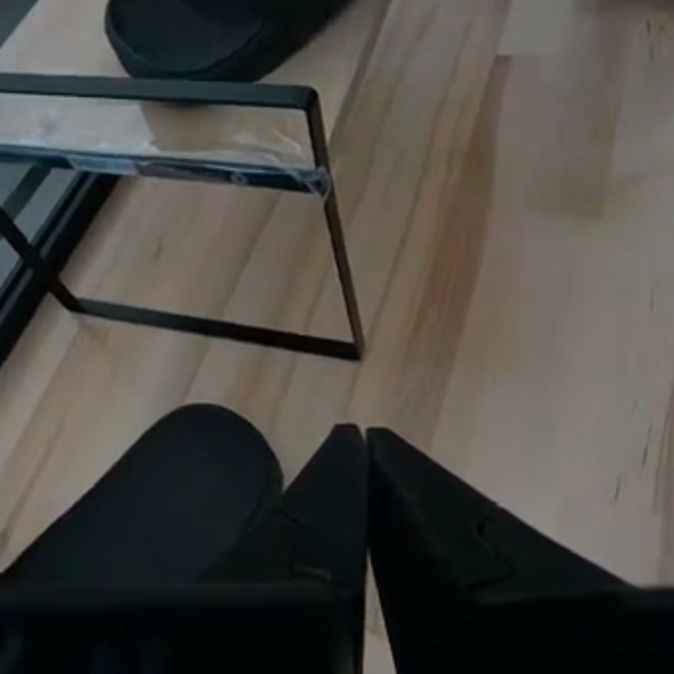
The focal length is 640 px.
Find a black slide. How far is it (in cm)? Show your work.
Location: (191, 32)
Edges: (108, 33), (314, 33)
Span in the image = 314 - 108 = 206 px
True span ≈ 9.1 cm
Distance = focal length × true span / span in the image = 640 × 9.1 / 206 = 28.3 cm
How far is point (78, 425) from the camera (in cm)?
38.3
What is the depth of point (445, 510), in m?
0.074
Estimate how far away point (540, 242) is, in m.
0.395
